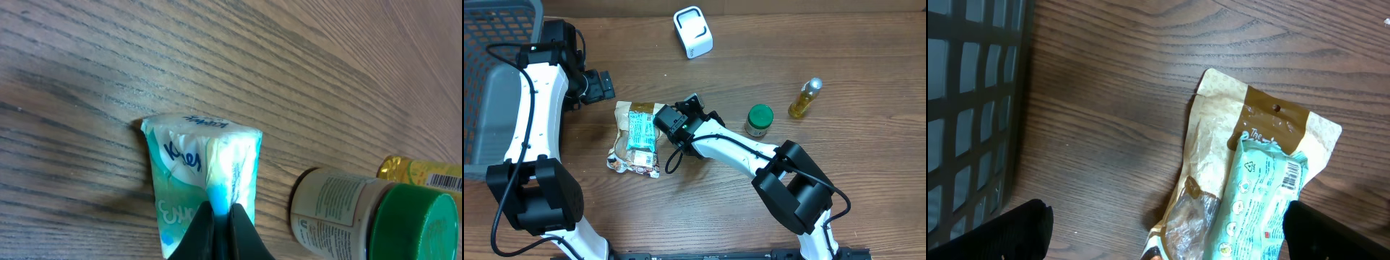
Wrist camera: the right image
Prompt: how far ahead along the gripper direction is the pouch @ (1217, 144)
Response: Looking down the gripper's axis, the fingertips are behind the pouch @ (1217, 144) by 11.3 centimetres.

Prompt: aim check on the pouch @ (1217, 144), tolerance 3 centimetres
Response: No

